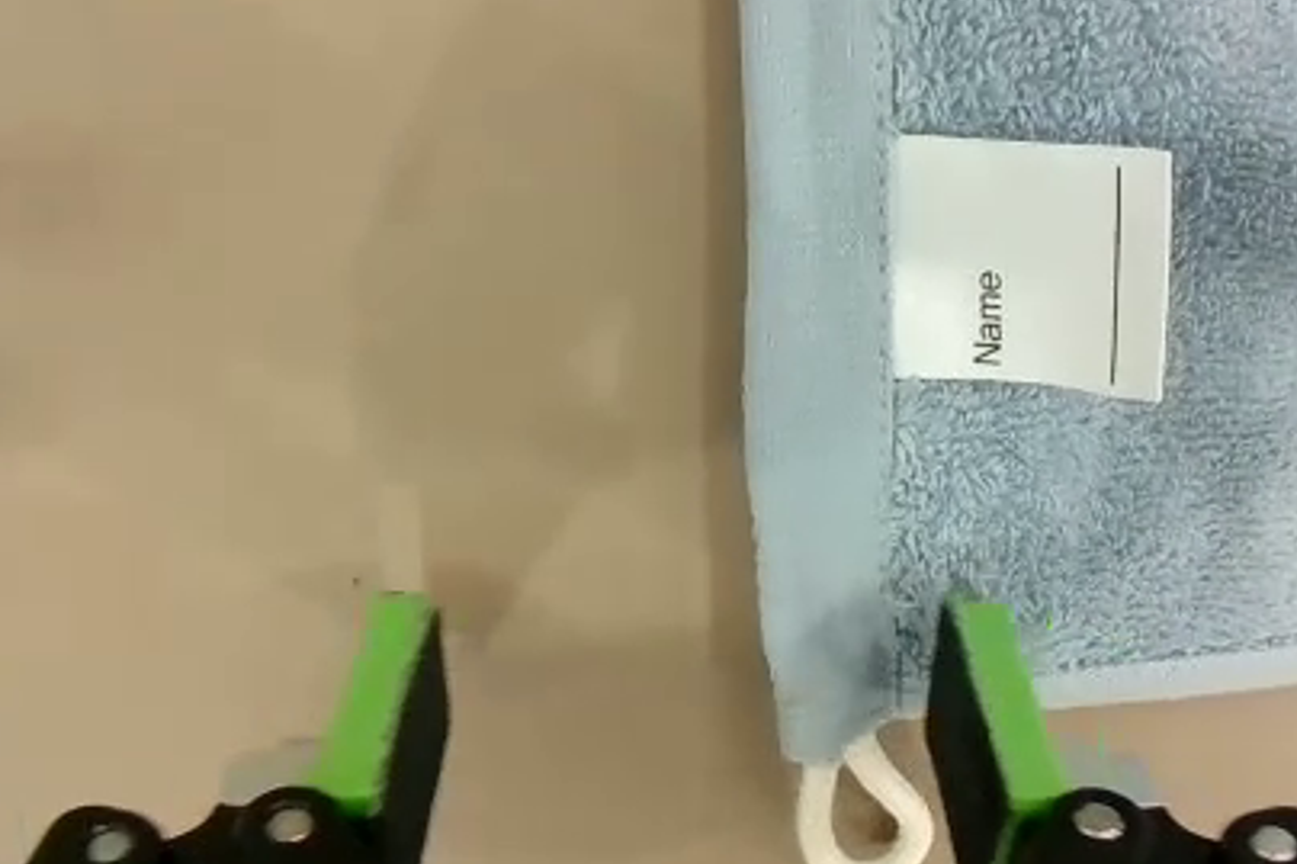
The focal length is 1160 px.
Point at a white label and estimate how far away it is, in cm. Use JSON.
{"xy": [1032, 248], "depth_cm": 14.0}
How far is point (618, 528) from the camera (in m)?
0.151
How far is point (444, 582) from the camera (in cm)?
15.3
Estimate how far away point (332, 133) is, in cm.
13.7
